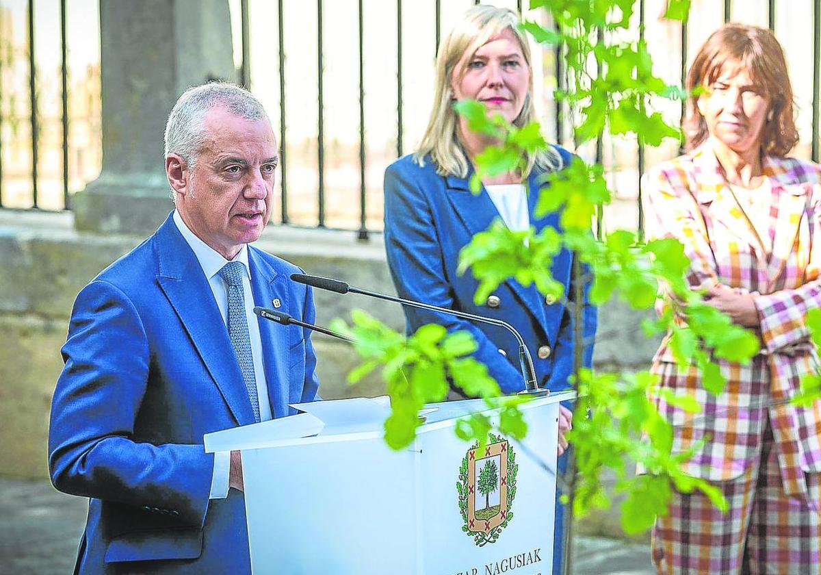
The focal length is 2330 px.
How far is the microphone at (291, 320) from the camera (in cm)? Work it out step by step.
Edges: (254, 311), (351, 338)
Real span across the view ≈ 17.4 cm
Apparent span = √((351 − 254)² + (338 − 311)²) = 101 px
Depth = focal length × real span / apparent span = 2330 × 17.4 / 101 = 401.4 cm
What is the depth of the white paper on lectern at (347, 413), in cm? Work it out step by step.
Edges: (294, 407), (389, 399)
Real span across the view ≈ 15.5 cm
Apparent span = √((389 − 294)² + (407 − 399)²) = 95 px
Depth = focal length × real span / apparent span = 2330 × 15.5 / 95 = 380.2 cm
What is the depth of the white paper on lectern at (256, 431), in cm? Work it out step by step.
Edges: (204, 447), (321, 421)
Real span across the view ≈ 18.5 cm
Apparent span = √((321 − 204)² + (447 − 421)²) = 120 px
Depth = focal length × real span / apparent span = 2330 × 18.5 / 120 = 359.2 cm
